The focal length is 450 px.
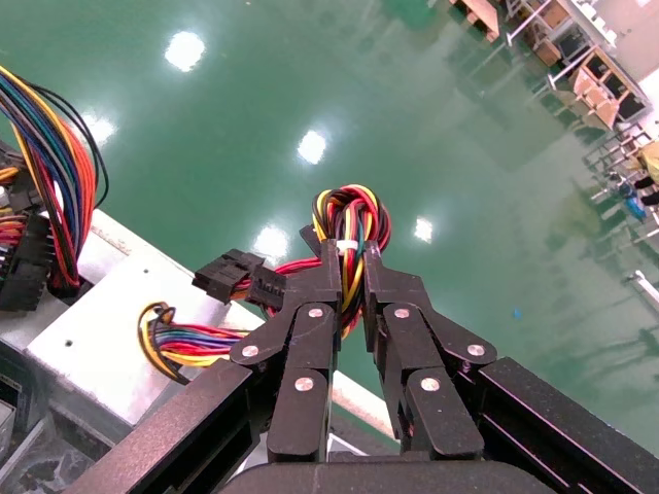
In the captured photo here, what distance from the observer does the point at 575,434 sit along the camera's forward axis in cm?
7.9

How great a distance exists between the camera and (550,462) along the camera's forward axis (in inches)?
3.27

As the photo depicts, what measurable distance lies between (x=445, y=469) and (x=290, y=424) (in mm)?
27

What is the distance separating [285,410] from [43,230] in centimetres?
19.4

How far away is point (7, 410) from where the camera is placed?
219 millimetres

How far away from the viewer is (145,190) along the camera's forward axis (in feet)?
4.776

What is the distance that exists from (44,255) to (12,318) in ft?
0.124

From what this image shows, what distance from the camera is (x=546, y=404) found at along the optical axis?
0.085 metres

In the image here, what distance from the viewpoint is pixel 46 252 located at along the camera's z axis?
0.221 m

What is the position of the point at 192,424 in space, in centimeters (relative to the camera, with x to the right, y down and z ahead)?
(-2.5, 3.2, 8.0)

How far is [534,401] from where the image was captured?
86 millimetres

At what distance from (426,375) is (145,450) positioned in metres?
0.053

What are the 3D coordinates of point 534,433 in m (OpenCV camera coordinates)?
(0.039, 0.036, 0.086)

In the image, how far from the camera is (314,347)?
0.099m

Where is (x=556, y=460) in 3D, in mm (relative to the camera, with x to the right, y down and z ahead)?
(42, 39, 82)

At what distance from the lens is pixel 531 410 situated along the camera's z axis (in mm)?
84
